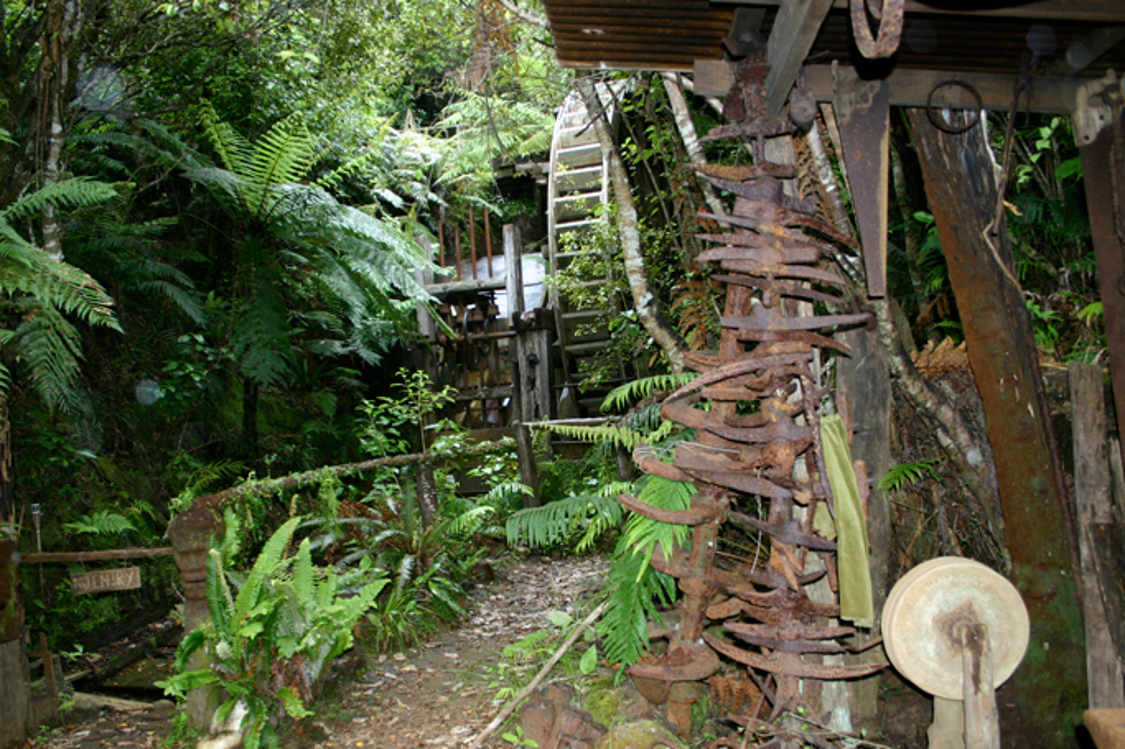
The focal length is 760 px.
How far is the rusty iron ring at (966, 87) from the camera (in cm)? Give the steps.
Opposite edges: (925, 106), (982, 106)
True span ≈ 22.6 cm
Span in pixels = 982 − 925 = 57 px
Distance from the camera = focal length × true span / span in pixels = 760 × 22.6 / 57 = 301.3 cm
